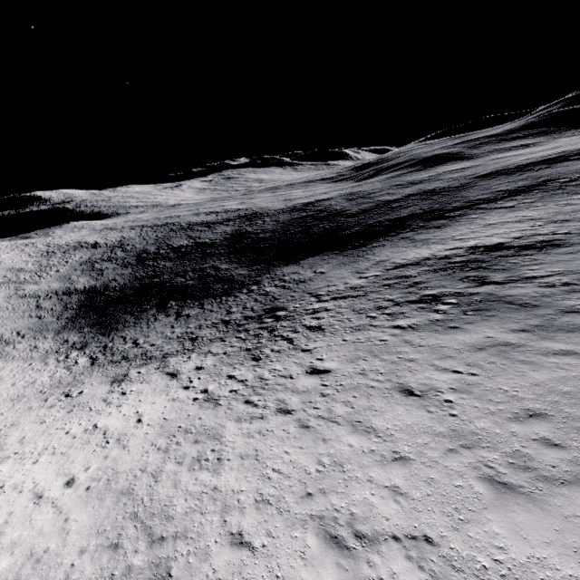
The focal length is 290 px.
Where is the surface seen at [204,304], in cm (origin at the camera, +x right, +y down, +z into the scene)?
(-1132, 198, 3834)

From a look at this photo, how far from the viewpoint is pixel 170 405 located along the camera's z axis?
53.3 feet

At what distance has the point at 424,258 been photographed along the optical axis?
26.8 meters

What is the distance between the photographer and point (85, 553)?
7.95m

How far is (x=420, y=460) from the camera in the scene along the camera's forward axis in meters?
8.02

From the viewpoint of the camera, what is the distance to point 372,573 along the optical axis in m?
5.80

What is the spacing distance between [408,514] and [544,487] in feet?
10.1

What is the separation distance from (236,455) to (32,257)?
8315cm

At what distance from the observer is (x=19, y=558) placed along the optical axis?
8.24 meters

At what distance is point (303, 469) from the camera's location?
8.88m

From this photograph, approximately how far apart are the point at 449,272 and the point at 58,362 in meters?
41.7

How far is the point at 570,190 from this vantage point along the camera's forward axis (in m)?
31.0

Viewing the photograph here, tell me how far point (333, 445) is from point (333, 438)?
35cm

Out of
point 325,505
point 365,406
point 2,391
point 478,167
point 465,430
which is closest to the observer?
point 325,505

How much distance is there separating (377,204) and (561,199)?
2945cm

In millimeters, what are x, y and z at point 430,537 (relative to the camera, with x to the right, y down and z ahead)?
(2967, 5252, 6145)

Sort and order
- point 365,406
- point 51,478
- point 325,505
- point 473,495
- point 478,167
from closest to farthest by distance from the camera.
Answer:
1. point 473,495
2. point 325,505
3. point 365,406
4. point 51,478
5. point 478,167

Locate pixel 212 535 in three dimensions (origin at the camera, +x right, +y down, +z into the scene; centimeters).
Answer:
(-201, 637, 753)

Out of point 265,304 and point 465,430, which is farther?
point 265,304

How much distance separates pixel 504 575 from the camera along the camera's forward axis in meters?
5.24

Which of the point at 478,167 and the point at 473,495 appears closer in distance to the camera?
the point at 473,495

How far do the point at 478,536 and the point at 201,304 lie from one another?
119 ft

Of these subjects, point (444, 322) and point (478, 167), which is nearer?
point (444, 322)
